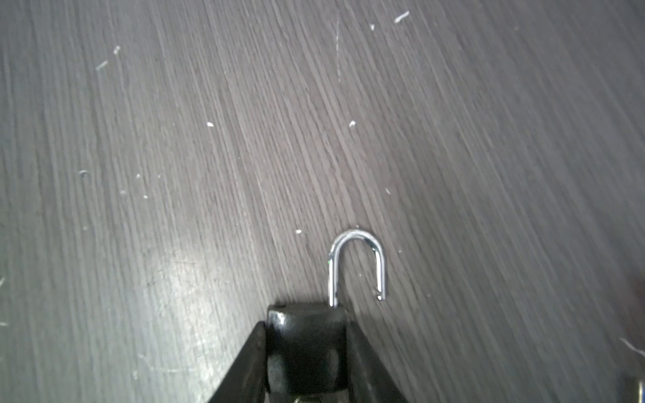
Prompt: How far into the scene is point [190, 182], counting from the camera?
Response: Around 11.2 centimetres.

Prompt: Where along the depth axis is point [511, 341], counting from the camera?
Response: Around 9.9 centimetres.

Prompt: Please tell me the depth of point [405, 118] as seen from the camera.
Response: Around 11.7 centimetres.

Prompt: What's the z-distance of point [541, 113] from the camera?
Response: Around 11.8 centimetres.

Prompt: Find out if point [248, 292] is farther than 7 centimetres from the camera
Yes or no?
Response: Yes.

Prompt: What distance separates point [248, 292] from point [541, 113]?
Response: Around 17.0 centimetres.

